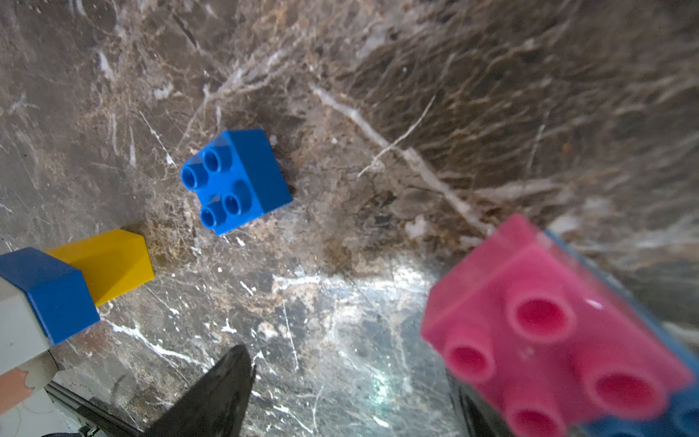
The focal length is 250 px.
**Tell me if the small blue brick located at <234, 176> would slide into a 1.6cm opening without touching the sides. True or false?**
false

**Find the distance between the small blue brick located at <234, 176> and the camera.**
approximately 9.3cm

